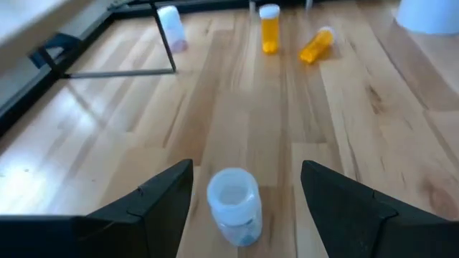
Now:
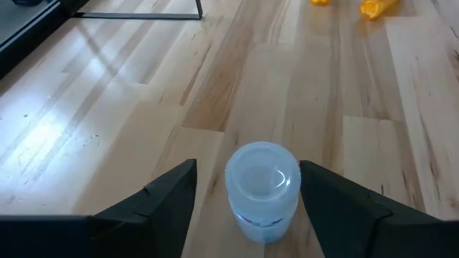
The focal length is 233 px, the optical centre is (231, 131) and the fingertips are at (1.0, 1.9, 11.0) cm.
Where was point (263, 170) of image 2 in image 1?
[234, 188]
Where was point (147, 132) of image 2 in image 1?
[137, 173]
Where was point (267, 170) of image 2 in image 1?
[236, 187]
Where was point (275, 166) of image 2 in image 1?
[242, 184]
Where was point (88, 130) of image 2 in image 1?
[86, 177]
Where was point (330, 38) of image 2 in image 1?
[279, 81]
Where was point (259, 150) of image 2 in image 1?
[230, 173]
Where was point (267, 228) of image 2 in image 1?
[243, 230]
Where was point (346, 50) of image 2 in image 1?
[291, 90]
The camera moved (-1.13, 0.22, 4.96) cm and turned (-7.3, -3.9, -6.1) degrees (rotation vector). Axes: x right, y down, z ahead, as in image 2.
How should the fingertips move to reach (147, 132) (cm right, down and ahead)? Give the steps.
Same point in image 1: (137, 173)
Lens distortion: small
Without the rotation = (137, 173) rotated by (7.3, 3.9, 6.1) degrees = (154, 133)
Disparity in x = 154 - 147 = 7 px, too small to triangulate
Estimated depth: about 19.8 cm
Right of the camera = (x - centre x) * depth / focal length = (147 - 231) * 19.8 / 233 = -7.1 cm
Down from the camera = (y - centre y) * depth / focal length = (132 - 131) * 19.8 / 233 = 0.1 cm
From the fingertips = (right, down, depth) - fingertips = (-7.1, 0.1, 19.8) - (1.0, 1.9, 11.0) = (-8.1, -1.8, 8.8) cm
Between the fingers? no
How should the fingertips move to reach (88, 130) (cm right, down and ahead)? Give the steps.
Same point in image 1: (86, 177)
Lens distortion: small
Without the rotation = (86, 177) rotated by (7.3, 3.9, 6.1) degrees = (106, 132)
Disparity in x = 106 - 88 = 18 px
Pixels from centre = 106 - 231 = -125 px
Depth = (focal length * move right - pixels from centre * move ahead) / disparity = (233 * (-1.13) - (-125) * 4.96) / 18 = (-263.29 - (-620)) / 18 = 356.71 / 18 = 19.8 cm
Right of the camera = (x - centre x) * depth / focal length = (88 - 231) * 19.8 / 233 = -12.2 cm
Down from the camera = (y - centre y) * depth / focal length = (130 - 131) * 19.8 / 233 = -0.1 cm
From the fingertips = (right, down, depth) - fingertips = (-12.2, -0.1, 19.8) - (1.0, 1.9, 11.0) = (-13.2, -2.0, 8.8) cm
Between the fingers? no
